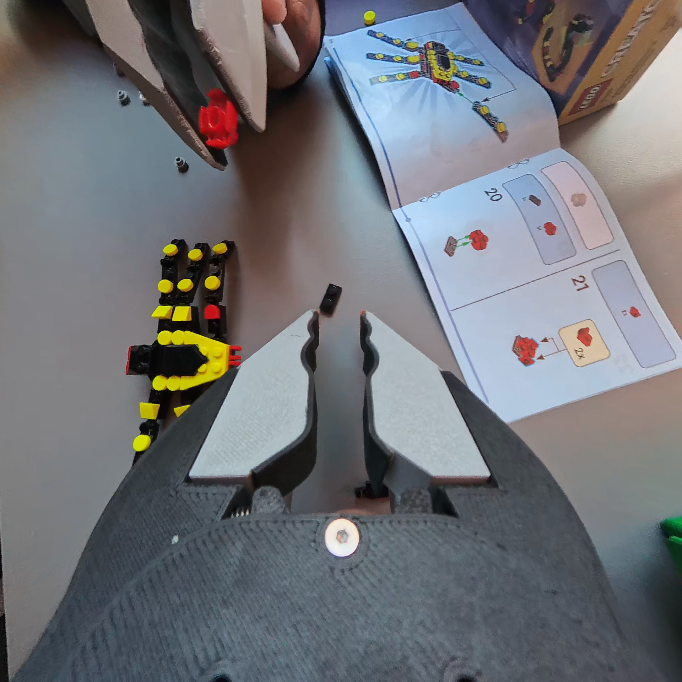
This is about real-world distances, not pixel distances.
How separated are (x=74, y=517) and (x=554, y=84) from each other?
1.179 feet

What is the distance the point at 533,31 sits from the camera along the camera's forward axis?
0.157 meters

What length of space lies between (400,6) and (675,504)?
337mm

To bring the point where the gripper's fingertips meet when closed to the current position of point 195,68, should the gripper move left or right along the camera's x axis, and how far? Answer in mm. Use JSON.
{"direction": "left", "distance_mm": 59}

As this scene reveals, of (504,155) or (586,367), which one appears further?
(504,155)

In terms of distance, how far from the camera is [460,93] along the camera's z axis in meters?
0.169

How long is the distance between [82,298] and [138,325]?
4.7 cm

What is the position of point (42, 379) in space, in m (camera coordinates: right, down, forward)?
(-0.189, 0.024, 0.181)

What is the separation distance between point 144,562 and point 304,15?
22.6cm

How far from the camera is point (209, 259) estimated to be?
0.549ft

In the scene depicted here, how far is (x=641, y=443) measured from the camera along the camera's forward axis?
0.135m

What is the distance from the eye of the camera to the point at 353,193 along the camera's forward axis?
0.590 feet

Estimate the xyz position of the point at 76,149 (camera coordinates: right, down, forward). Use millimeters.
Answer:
(-197, -143, 214)

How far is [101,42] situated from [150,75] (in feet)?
0.109

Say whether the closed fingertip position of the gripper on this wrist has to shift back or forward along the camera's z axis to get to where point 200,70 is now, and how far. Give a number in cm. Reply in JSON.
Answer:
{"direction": "back", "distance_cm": 3.5}

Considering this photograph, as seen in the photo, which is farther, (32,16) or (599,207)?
(32,16)

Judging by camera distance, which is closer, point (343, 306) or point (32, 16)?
point (343, 306)

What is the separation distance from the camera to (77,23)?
24.0cm

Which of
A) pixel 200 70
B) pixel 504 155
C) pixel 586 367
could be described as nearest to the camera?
pixel 200 70

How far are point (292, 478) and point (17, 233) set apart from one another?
0.281m

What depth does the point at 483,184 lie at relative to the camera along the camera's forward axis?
167 mm

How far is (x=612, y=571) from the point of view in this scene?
0.127 meters

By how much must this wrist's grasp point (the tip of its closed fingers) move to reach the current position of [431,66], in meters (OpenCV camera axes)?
(0.056, -0.155, 0.024)

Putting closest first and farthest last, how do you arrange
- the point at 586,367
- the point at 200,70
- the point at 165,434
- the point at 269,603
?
the point at 269,603 → the point at 165,434 → the point at 200,70 → the point at 586,367

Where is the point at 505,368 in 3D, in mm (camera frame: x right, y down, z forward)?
(86, 15, 149)

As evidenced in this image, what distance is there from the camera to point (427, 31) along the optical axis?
0.618ft

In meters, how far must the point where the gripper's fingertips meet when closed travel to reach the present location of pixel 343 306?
0.015
